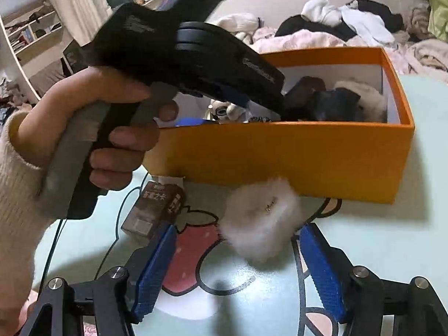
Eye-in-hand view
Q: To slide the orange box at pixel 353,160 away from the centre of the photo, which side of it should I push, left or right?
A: left
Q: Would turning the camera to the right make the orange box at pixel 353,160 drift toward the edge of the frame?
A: no
